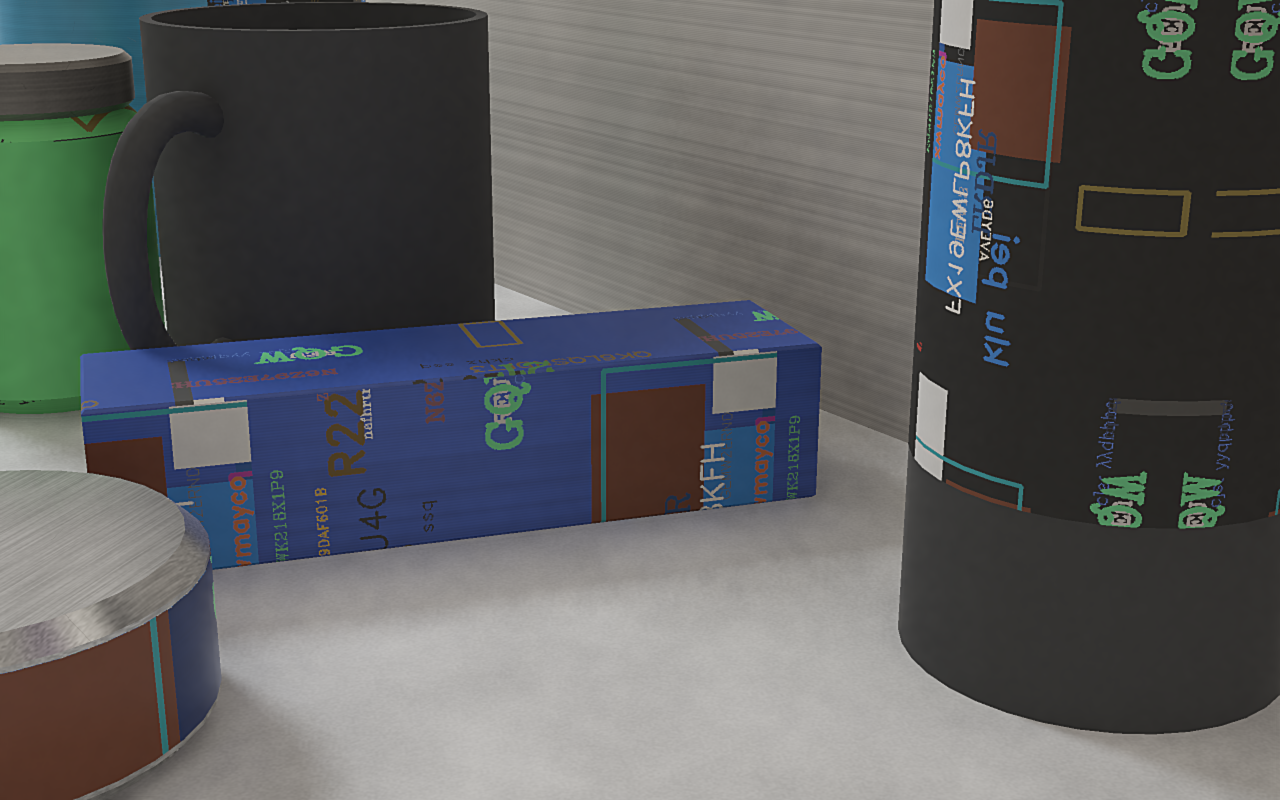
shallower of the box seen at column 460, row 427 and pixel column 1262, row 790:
pixel column 1262, row 790
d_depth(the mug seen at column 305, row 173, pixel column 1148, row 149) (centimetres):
14.1
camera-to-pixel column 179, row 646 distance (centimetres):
27.5
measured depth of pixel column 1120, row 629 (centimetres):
28.6
